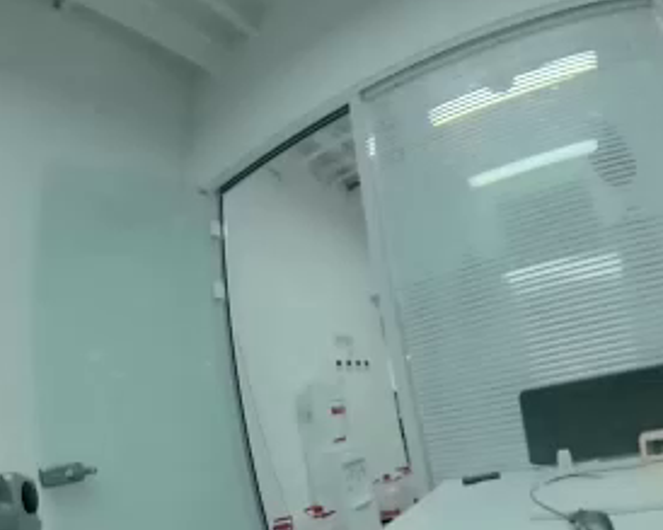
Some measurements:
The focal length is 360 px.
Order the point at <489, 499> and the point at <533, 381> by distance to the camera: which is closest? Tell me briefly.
Should be the point at <489, 499>.
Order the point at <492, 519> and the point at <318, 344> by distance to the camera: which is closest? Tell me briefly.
Should be the point at <492, 519>.
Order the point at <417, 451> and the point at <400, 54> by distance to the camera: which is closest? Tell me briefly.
Should be the point at <417, 451>.
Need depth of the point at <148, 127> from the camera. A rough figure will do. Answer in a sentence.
That's 234cm.
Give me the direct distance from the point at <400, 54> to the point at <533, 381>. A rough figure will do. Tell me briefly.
Around 149cm.
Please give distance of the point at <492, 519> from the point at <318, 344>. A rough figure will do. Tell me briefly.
About 218cm apart.
